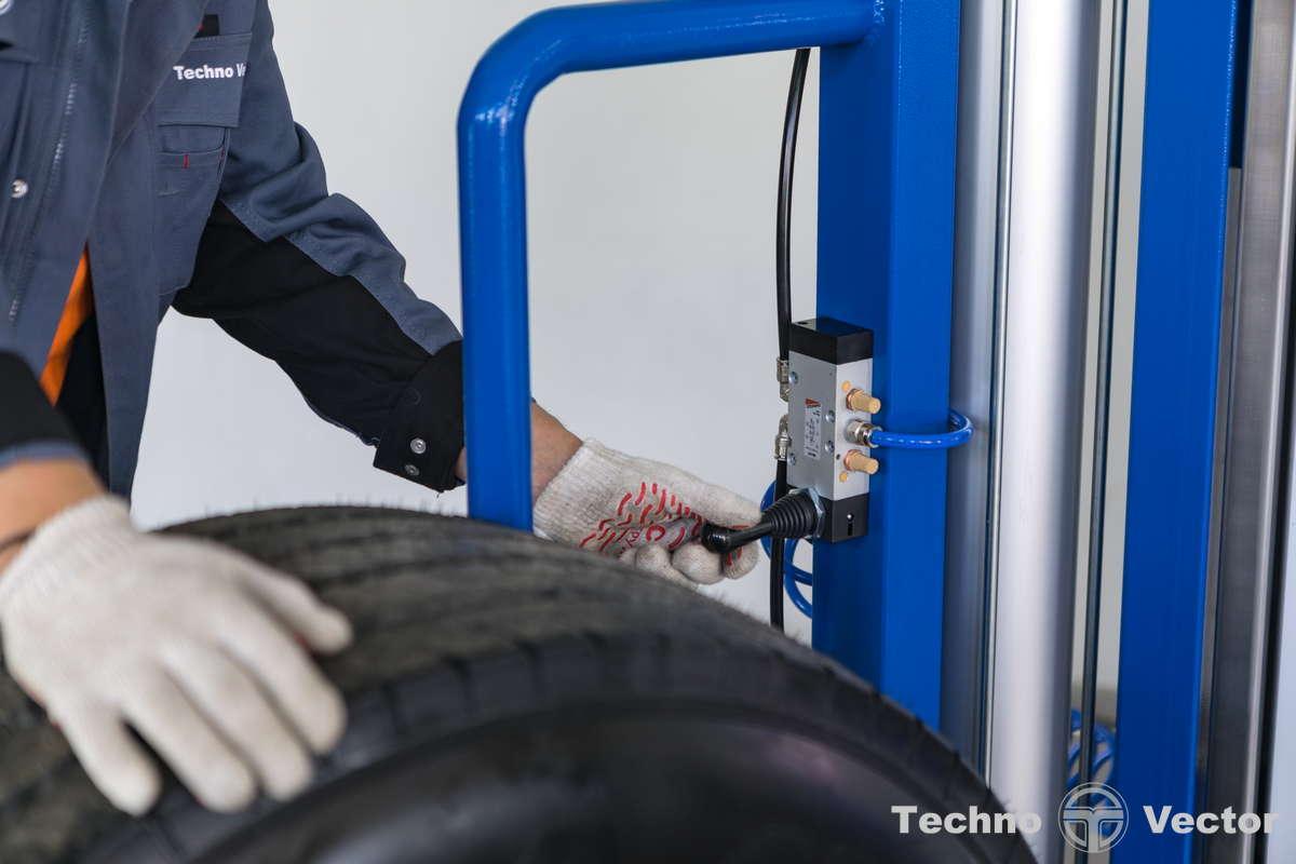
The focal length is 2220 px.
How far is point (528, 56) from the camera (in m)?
1.205
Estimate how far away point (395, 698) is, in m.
0.990
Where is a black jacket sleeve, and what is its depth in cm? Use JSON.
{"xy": [335, 348], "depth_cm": 159.3}
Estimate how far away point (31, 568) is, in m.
1.010
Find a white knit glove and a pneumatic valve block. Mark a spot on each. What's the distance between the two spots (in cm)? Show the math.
White knit glove: pixel (644, 515), depth ~ 147.1 cm
Pneumatic valve block: pixel (834, 421), depth ~ 134.6 cm
Gap in the image plane ~ 13.0 cm
Depth gap = 147.1 - 134.6 = 12.5 cm
Distance = sqrt(gap in the image plane**2 + depth gap**2) = sqrt(13.0**2 + 12.5**2) = 18.0 cm
